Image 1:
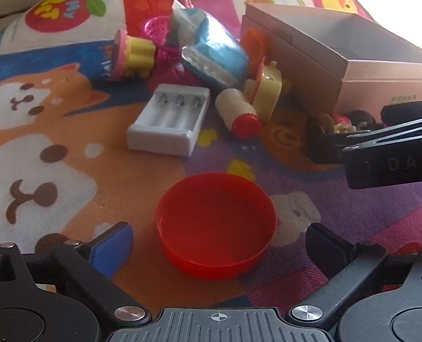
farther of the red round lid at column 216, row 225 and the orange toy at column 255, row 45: The orange toy.
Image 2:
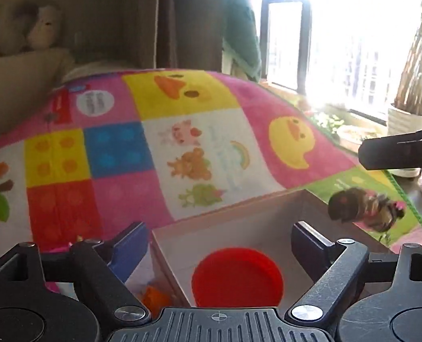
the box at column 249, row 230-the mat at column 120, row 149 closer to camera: The box.
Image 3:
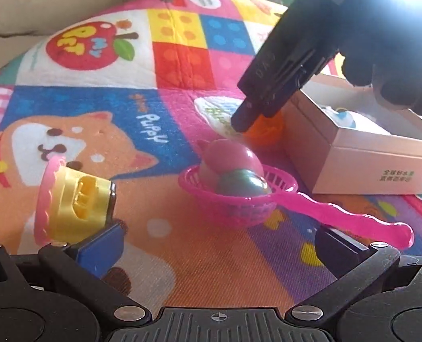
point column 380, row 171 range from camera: 260 millimetres.
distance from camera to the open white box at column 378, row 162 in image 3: 253 millimetres.
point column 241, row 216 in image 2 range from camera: 337 millimetres.
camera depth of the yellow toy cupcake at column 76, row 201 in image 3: 152 millimetres.
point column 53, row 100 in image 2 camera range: 509 millimetres.
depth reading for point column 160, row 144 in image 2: 486 millimetres.
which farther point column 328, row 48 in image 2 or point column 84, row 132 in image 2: Point column 328, row 48 in image 2.
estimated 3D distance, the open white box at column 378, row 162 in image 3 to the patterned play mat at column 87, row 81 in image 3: 361 millimetres.
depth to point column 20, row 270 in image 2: 76 millimetres.
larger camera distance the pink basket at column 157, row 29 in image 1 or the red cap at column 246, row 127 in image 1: The pink basket.
